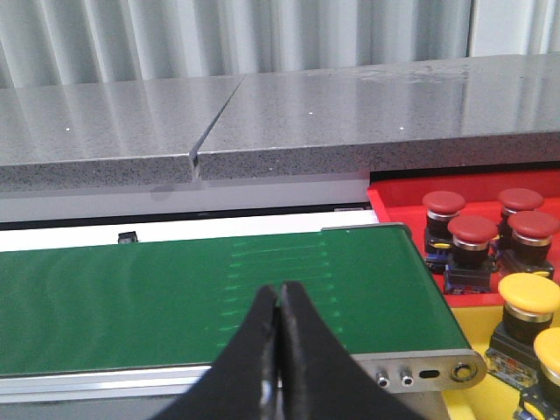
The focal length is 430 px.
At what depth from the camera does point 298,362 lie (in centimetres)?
7.7

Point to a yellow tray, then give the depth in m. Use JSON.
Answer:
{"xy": [477, 333], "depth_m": 0.344}

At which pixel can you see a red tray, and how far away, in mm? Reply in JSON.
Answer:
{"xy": [393, 195], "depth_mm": 557}

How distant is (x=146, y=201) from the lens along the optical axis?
576 mm

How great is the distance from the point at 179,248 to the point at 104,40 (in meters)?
0.903

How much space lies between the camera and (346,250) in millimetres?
357

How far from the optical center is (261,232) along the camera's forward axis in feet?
1.754

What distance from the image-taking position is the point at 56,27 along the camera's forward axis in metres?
1.073

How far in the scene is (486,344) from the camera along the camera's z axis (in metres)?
0.343

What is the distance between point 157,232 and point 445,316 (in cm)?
38.3

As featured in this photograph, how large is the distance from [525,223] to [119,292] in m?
0.328

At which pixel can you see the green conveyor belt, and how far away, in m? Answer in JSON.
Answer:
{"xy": [219, 281], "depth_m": 0.331}

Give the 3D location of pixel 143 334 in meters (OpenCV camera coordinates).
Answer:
(-0.088, 0.089, 0.285)

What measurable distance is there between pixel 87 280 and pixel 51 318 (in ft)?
0.147

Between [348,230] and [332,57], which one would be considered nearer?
[348,230]

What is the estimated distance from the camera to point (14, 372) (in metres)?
0.263

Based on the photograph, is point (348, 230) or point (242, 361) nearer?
point (242, 361)

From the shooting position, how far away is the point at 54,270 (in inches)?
14.25

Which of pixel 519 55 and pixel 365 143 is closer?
pixel 365 143

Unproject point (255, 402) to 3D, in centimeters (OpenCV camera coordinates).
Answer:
(-0.3, 3.0, 6.4)
